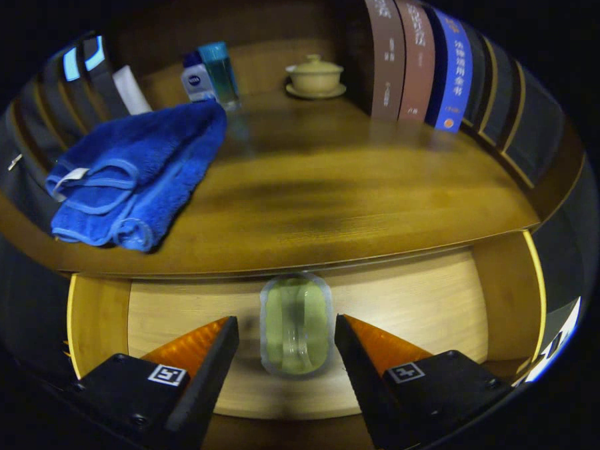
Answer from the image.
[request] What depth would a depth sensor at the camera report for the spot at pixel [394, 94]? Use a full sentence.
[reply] The range from the camera to the spot at pixel [394, 94] is 194 mm.
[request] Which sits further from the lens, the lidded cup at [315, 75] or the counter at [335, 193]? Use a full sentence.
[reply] Comparing the lidded cup at [315, 75] and the counter at [335, 193], the more distant object is the lidded cup.
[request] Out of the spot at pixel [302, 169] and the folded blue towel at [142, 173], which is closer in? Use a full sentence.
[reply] The nearer to the camera, of the spot at pixel [302, 169] and the folded blue towel at [142, 173], is the folded blue towel at [142, 173].
